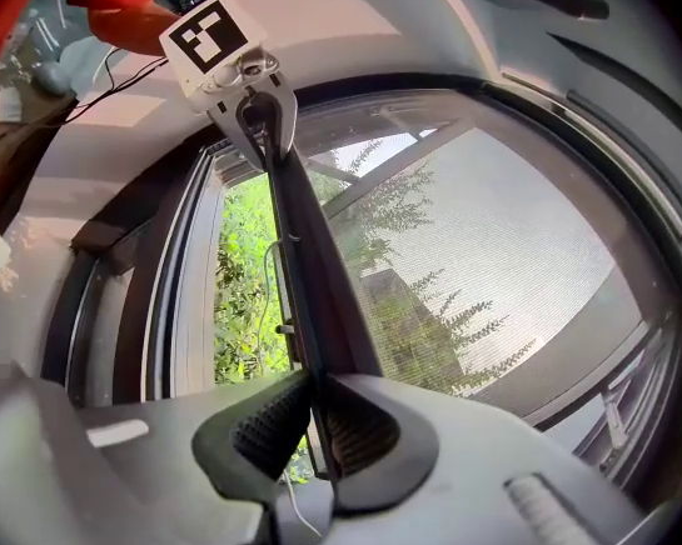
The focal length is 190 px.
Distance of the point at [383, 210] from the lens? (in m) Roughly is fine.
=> Depth: 0.50 m.
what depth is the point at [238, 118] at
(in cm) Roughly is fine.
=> Roughly 16 cm.
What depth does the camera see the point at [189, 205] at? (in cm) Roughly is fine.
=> 22 cm or so.
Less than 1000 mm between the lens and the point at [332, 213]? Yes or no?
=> Yes
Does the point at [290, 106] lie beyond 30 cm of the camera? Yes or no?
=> No
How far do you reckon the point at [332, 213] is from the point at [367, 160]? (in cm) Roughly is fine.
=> 19 cm
